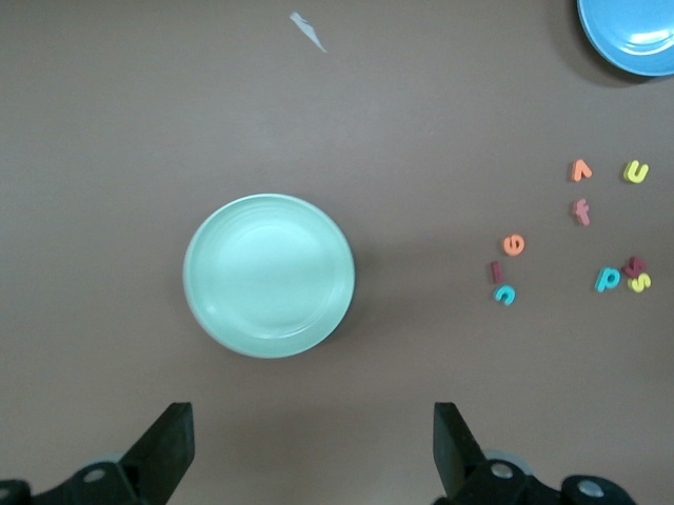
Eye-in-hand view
Give the 3D distance separating the spot at pixel (638, 99) and the spot at pixel (534, 308).

286 millimeters

Depth estimate for the green plate @ (270, 276), please.

502 millimeters

Does the spot at pixel (638, 99) fall at a range of less than 230 millimeters from the camera?

no

Camera-to-spot at pixel (38, 381) range?

513 millimeters

Tell me the distance between the camera and the spot at pixel (370, 79).

474 millimeters

I want to know how far the spot at pixel (534, 308) is from the camera.

534 millimeters

